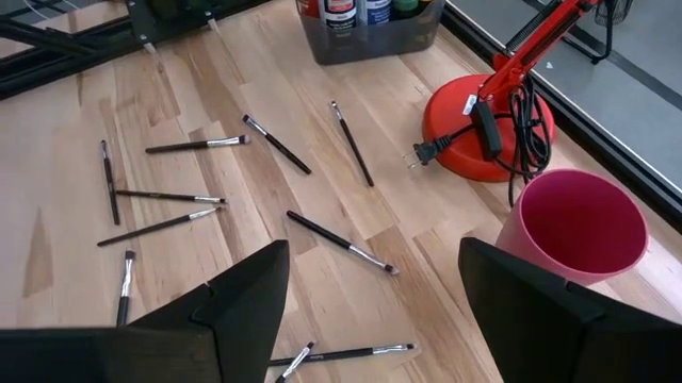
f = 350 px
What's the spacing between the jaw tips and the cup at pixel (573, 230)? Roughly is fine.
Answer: Something like 9 inches.
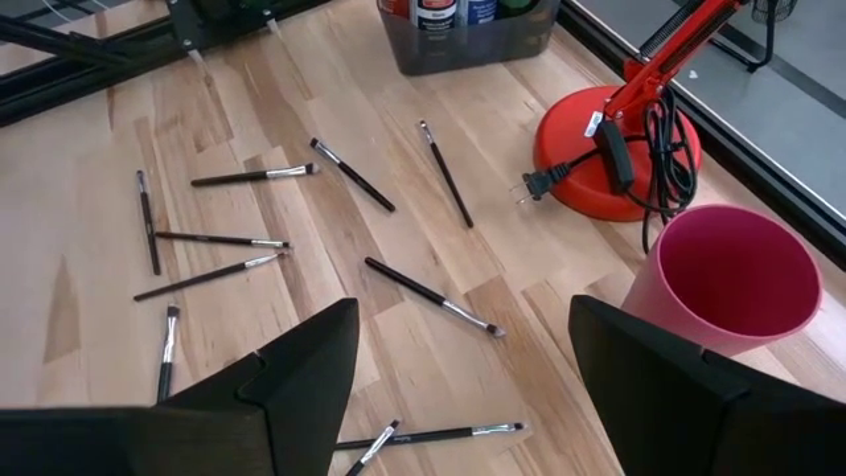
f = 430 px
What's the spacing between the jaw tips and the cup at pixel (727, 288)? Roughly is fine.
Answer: Something like 9 inches.
